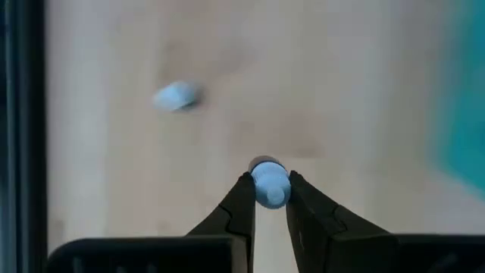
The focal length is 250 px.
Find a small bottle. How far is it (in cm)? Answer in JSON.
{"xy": [269, 184], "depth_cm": 9.2}
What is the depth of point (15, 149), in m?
0.220
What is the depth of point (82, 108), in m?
0.224
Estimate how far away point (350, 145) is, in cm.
19.4
